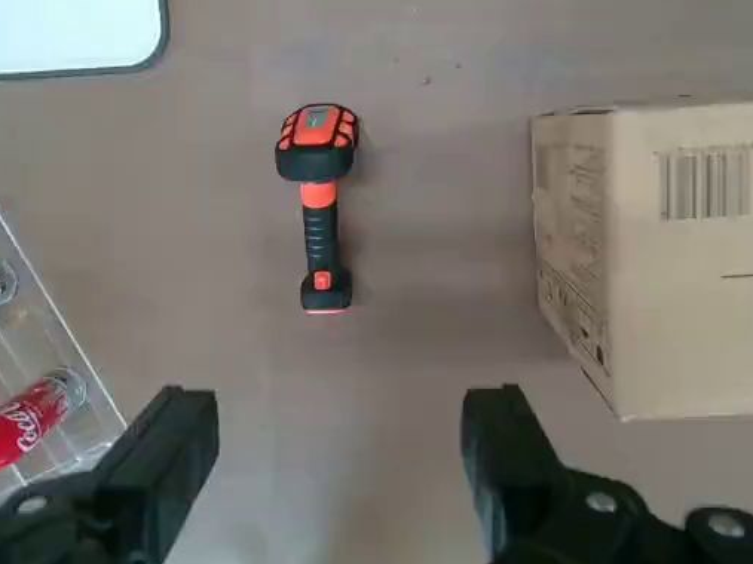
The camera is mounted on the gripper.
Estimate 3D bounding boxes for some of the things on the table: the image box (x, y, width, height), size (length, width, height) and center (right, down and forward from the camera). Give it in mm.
1. orange black flashlight: [275, 104, 84, 209]; [199, 68, 97]; [-54, -68, 546] mm

